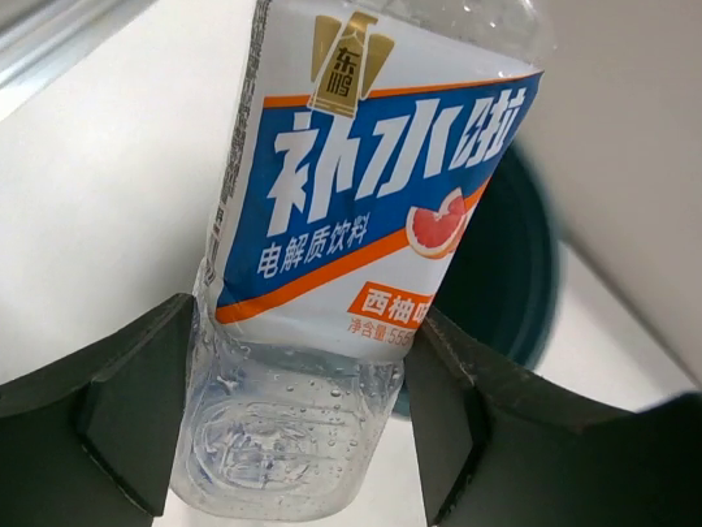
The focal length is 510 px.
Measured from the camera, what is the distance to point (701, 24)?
46.9 centimetres

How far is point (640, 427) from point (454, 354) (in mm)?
66

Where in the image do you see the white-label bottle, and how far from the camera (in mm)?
(365,181), 101 mm

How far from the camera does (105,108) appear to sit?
0.478 metres

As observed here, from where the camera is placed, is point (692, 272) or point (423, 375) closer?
point (423, 375)

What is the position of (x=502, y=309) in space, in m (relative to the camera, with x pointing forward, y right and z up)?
(0.390, 0.112, -0.034)

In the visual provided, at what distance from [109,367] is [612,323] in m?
0.842

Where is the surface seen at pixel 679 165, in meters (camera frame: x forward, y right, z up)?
(0.589, 0.367, 0.109)

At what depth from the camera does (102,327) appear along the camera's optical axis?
441 mm

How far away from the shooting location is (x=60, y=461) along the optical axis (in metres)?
0.059

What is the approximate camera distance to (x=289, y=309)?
4.49 inches

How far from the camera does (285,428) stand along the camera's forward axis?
0.135 m

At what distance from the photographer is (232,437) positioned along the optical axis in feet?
0.432

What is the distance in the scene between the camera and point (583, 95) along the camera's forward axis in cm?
58.1

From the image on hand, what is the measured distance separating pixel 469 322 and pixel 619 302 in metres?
0.521

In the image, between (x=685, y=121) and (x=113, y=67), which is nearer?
(x=113, y=67)

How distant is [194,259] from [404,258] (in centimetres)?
41.9

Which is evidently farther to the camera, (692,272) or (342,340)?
(692,272)

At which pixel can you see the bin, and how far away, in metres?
(520, 272), 0.390 metres
